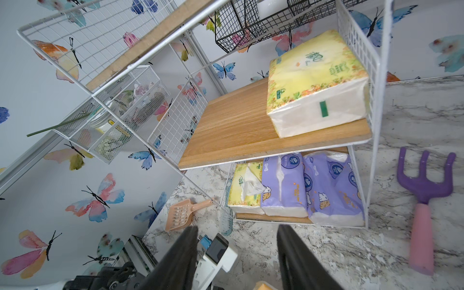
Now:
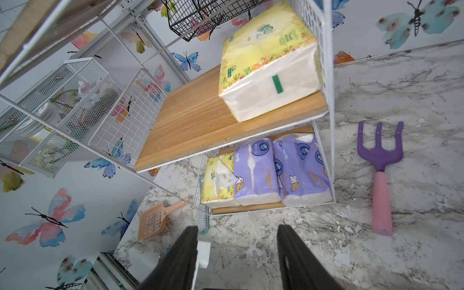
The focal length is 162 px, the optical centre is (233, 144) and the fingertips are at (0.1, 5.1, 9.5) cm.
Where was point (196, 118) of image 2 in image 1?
[236, 127]
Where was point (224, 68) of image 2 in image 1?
[273, 89]
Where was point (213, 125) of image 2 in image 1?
[254, 137]
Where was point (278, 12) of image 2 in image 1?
[328, 41]
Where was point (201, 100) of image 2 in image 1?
[242, 112]
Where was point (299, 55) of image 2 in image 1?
[349, 87]
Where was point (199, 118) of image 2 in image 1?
[239, 128]
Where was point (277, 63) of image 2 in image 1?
[326, 91]
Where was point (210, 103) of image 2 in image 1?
[251, 116]
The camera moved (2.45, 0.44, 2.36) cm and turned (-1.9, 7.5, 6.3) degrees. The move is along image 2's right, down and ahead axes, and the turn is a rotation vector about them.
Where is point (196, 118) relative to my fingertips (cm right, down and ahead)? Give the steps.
Match in image 1: (236, 127)
Lens distortion: small
With the camera's turn undone = (236, 127) rotated by (1.9, -7.5, -6.3) degrees = (213, 122)
Shift in x = 213 − 196 = 17 px
Pixels from centre = 213 − 233 = -20 px
Depth = (focal length × move right − pixels from centre × move ahead) / shift = (162 × 2.45 − (-20) × 2.36) / 17 = (396.9 − (-47.2)) / 17 = 444.1 / 17 = 26.1 cm
Right of the camera ≈ -6.0 cm
Down from the camera ≈ -3.9 cm
Offset = (right, down, depth) − fingertips = (-6.0, -3.9, 26.1) − (0.1, 5.1, 9.5) = (-6.1, -9.0, 16.6) cm
Between the fingers? no
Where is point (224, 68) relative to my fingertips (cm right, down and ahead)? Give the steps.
Match in image 1: (273, 89)
Lens distortion: small
With the camera's turn undone = (273, 89) rotated by (1.9, -7.5, -6.3) degrees = (245, 81)
Shift in x = 245 − 224 = 21 px
Pixels from centre = 245 − 233 = 12 px
Depth = (focal length × move right − pixels from centre × move ahead) / shift = (162 × 2.45 − 12 × 2.36) / 21 = (396.9 − 28.32) / 21 = 368.58 / 21 = 17.6 cm
Right of the camera ≈ -0.9 cm
Down from the camera ≈ -7.6 cm
Offset = (right, down, depth) − fingertips = (-0.9, -7.6, 17.6) − (0.1, 5.1, 9.5) = (-1.0, -12.7, 8.1) cm
Between the fingers? no
